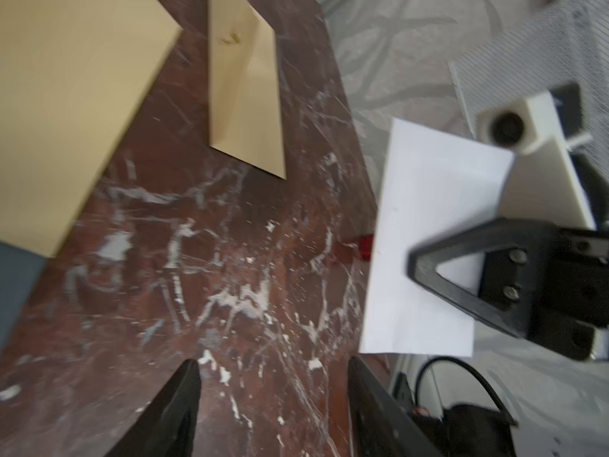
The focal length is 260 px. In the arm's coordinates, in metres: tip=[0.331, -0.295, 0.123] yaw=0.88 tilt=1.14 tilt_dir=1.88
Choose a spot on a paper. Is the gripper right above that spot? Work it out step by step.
Paper: at (422, 219)
Spot straight below the gripper: (139, 360)
Offset right in the image ≈ 0.078 m
Offset up in the image ≈ 0.070 m
Image right, in the arm's axes = (cos(yaw), sin(yaw)) = (cos(0.88), sin(0.88)) = (0.637, 0.771)
Image up, in the arm's axes = (-sin(yaw), cos(yaw)) = (-0.771, 0.637)
Move = offset right * image right + offset up * image up = 0.078 * (0.637, 0.771) + 0.070 * (-0.771, 0.637) = (-0.004, 0.105) m
New position = tip + move = (0.331, -0.295) + (-0.004, 0.105) = (0.327, -0.190) m
Length of the move = sqrt((-0.004)^2 + 0.105^2) = 0.105 m
Lined up (within 0.02 m)? 0.105 >= 0.02, so no
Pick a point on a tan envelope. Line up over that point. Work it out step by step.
Tan envelope: at (18, 114)
Spot straight below the gripper: (139, 360)
Offset right in the image ≈ -0.091 m
Offset up in the image ≈ 0.116 m
Image right, in the arm's axes = (cos(yaw), sin(yaw)) = (cos(0.88), sin(0.88)) = (0.637, 0.771)
Image up, in the arm's axes = (-sin(yaw), cos(yaw)) = (-0.771, 0.637)
Move = offset right * image right + offset up * image up = -0.091 * (0.637, 0.771) + 0.116 * (-0.771, 0.637) = (-0.147, 0.004) m
New position = tip + move = (0.331, -0.295) + (-0.147, 0.004) = (0.184, -0.291) m
Length of the move = sqrt((-0.147)^2 + 0.004^2) = 0.147 m
Lined up before the move (within 0.02 m)? 0.147 >= 0.02, so no
